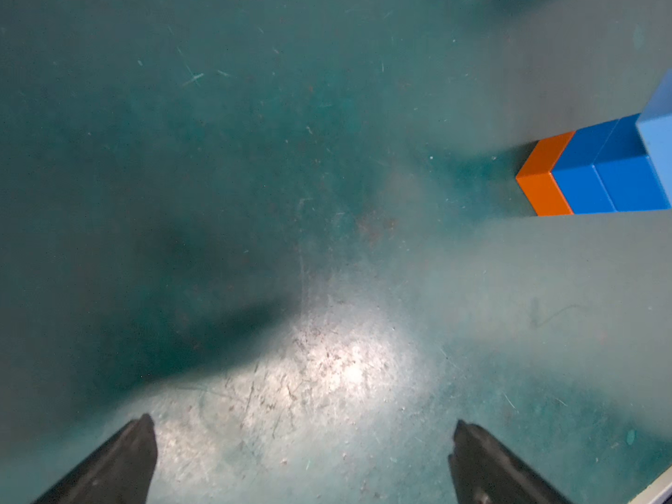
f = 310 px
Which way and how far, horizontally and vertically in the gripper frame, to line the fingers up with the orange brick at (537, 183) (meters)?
0.128 to the right, 0.048 up
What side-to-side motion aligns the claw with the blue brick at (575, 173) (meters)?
0.133 to the right
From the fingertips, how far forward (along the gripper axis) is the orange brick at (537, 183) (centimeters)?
11.1
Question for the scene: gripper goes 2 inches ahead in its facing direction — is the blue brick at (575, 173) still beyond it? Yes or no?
Yes
